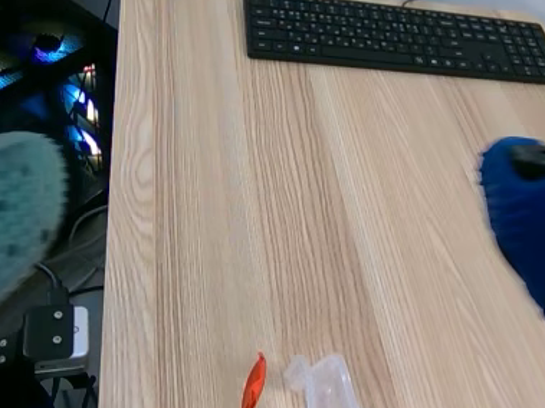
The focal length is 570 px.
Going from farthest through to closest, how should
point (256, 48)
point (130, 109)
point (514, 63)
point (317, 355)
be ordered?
point (514, 63)
point (256, 48)
point (130, 109)
point (317, 355)

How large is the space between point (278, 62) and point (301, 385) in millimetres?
353

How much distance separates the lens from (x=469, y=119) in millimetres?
606

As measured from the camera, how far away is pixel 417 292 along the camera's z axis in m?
0.47

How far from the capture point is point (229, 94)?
57.1cm

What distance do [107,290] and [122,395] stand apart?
7.7cm

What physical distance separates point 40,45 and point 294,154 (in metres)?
0.60

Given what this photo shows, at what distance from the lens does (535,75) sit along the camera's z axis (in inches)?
26.15

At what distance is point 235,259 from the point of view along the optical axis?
1.508ft

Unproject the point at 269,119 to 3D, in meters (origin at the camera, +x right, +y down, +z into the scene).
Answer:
(-0.002, -0.084, 0.559)

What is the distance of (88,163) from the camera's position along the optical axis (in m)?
1.18

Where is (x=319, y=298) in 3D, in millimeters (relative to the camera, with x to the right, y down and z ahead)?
(38, 73, 450)

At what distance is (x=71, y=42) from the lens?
3.100 feet

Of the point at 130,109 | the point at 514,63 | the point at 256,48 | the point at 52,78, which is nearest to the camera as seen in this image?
the point at 130,109

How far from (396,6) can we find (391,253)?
0.36 m

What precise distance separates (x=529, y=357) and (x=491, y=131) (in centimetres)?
25.8

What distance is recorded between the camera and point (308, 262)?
469 mm

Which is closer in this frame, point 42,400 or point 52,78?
point 42,400

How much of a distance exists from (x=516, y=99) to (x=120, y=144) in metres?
0.45

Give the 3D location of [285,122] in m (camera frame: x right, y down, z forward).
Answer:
(0.013, -0.081, 0.559)

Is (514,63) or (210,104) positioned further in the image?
(514,63)

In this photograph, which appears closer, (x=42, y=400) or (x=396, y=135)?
(x=42, y=400)

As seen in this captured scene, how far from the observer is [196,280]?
17.47 inches
